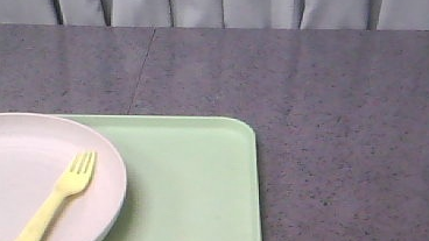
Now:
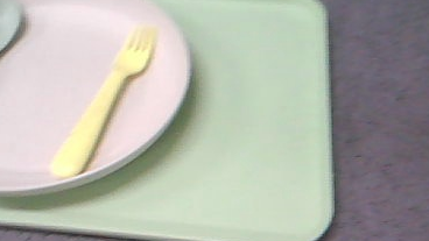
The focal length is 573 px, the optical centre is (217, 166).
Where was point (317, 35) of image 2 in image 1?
[248, 153]
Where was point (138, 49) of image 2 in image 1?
[79, 172]
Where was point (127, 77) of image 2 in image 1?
[67, 197]
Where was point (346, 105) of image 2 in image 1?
[277, 212]
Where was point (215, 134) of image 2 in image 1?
out of view
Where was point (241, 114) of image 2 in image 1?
[177, 225]
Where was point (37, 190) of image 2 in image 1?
out of view
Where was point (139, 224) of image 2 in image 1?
out of view
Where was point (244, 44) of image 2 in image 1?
[180, 164]
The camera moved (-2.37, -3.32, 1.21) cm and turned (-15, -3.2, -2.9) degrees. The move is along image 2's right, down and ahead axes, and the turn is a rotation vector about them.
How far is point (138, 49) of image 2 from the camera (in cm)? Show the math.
In image 1: (79, 172)
Lens distortion: small
Corrected for the turn = (79, 172) rotated by (15, 3.2, 2.9) degrees = (112, 13)
Shift in y = 13 - 49 = -36 px
Pixels from centre = 13 - 166 = -153 px
Depth = (focal length × move down - pixels from centre × move ahead) / shift = (573 × (-3.32) - (-153) × 1.21) / (-36) = (-1902.36 - (-185.13)) / (-36) = -1717.23 / (-36) = 47.7 cm
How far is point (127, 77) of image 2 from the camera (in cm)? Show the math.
In image 1: (67, 197)
Lens distortion: small
Corrected for the turn = (67, 197) rotated by (15, 3.2, 2.9) degrees = (100, 39)
Shift in y = 39 - 77 = -38 px
Pixels from centre = 39 - 166 = -127 px
Depth = (focal length × move down - pixels from centre × move ahead) / shift = (573 × (-3.32) - (-127) × 1.21) / (-38) = (-1902.36 - (-153.67)) / (-38) = -1748.69 / (-38) = 46.0 cm
